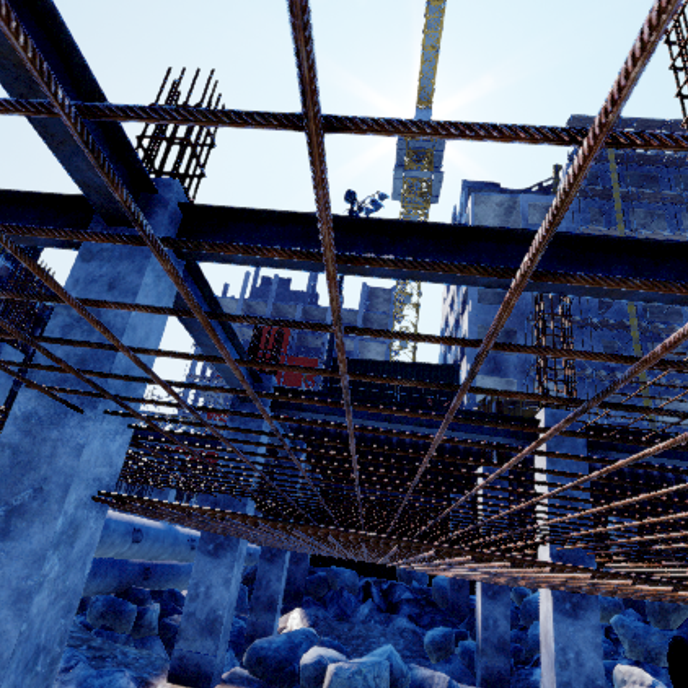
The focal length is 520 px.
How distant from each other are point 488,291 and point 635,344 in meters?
11.7

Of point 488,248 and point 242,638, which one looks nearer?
point 488,248

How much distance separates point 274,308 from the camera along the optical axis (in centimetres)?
7014

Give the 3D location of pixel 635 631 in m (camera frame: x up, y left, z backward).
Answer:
(-6.82, -6.97, -13.53)

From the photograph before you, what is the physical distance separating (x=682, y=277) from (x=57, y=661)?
5.11 m

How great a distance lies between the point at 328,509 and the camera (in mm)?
7337

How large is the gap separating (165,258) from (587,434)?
207cm

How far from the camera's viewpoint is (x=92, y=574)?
884 centimetres

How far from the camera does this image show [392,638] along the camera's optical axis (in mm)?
14411

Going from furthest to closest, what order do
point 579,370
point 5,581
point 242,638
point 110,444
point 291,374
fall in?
point 291,374 → point 579,370 → point 242,638 → point 110,444 → point 5,581

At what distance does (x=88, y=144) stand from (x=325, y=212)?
482 mm

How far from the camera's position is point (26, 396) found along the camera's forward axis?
11.7 ft

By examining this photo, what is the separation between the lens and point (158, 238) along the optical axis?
1366mm

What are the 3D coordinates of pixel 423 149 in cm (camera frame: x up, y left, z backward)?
(2350, -937, -6079)

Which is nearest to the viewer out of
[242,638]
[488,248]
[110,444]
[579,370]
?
[110,444]

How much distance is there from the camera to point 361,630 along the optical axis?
48.0 ft

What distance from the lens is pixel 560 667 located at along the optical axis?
7.23 m

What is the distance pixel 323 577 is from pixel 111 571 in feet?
31.0

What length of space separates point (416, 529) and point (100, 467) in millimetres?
6248

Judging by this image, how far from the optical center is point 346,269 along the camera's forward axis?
426cm

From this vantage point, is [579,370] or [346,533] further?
[579,370]

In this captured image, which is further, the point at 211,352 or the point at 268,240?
the point at 211,352

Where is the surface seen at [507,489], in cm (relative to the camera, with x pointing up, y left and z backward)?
(-109, -124, -415)
